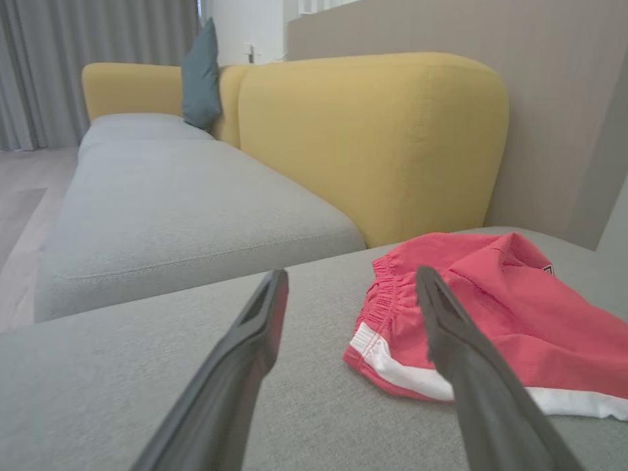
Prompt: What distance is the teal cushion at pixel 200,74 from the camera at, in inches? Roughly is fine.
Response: Roughly 65 inches.

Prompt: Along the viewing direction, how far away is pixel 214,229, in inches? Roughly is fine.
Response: Roughly 23 inches.

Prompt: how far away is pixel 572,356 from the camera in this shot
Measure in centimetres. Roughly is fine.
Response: Roughly 23 centimetres.

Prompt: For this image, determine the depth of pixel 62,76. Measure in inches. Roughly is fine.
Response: Roughly 112 inches.

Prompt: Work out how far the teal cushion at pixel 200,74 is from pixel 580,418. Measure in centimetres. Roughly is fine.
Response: Roughly 185 centimetres.

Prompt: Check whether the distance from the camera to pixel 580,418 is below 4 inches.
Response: No.

